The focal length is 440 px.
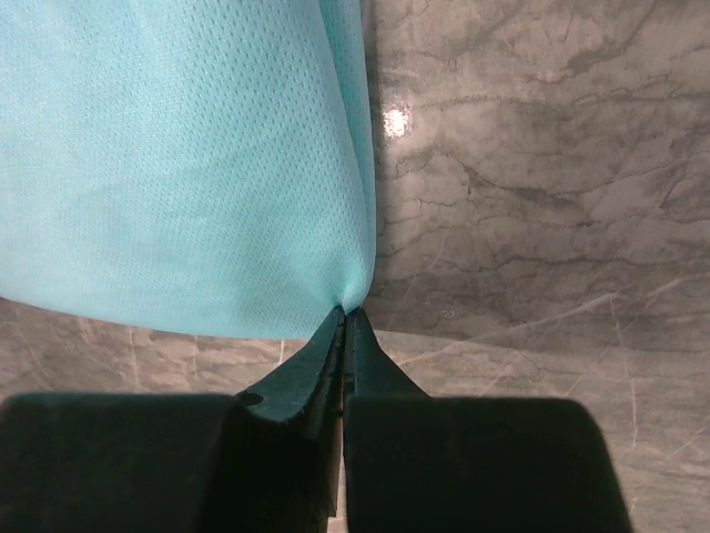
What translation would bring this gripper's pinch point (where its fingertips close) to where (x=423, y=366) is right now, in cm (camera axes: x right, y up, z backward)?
(2.7, -1.8, -0.7)

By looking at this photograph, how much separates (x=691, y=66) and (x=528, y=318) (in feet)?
0.237

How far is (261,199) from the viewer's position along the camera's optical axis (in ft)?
0.397

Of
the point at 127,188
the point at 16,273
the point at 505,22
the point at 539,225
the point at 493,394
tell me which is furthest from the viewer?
the point at 16,273

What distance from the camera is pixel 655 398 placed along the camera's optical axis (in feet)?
0.431

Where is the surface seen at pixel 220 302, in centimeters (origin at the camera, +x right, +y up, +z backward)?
(-5.0, -1.3, -15.2)

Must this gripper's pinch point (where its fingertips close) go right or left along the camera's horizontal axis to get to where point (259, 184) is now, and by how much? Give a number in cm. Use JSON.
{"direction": "left", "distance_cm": 2.3}

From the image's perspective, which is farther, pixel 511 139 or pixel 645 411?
pixel 645 411

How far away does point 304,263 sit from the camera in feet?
0.434

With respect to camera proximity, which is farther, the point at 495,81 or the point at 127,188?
the point at 127,188

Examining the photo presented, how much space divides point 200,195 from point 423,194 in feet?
0.207

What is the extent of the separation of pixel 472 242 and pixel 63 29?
0.383 feet

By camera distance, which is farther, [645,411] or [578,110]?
[645,411]

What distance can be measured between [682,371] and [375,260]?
0.093 meters

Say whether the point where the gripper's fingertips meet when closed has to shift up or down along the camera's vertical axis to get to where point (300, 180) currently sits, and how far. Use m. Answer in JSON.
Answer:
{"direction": "up", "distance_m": 0.040}

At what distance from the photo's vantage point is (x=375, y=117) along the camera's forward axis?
0.347 ft

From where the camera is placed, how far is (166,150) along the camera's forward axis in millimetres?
118

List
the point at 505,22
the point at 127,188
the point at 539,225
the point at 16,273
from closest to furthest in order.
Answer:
1. the point at 505,22
2. the point at 539,225
3. the point at 127,188
4. the point at 16,273

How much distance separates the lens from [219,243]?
13.5 cm

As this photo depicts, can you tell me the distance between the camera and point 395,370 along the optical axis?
0.092 metres

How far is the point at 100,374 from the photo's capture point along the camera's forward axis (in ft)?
0.812

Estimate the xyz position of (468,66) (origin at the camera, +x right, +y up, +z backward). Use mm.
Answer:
(22, 42, -93)

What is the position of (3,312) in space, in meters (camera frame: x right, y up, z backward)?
(-0.199, -0.027, -0.239)

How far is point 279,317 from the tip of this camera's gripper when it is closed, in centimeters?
2.4

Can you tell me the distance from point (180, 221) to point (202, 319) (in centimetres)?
4.3

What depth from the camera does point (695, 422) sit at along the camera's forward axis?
0.133m

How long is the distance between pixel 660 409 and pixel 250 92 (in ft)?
0.490
